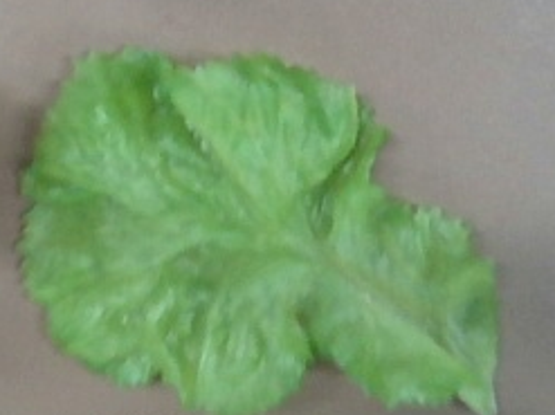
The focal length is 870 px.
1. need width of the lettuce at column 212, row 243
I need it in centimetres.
roughly 13.8 centimetres
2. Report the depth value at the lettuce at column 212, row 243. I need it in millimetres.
Approximately 261 millimetres.
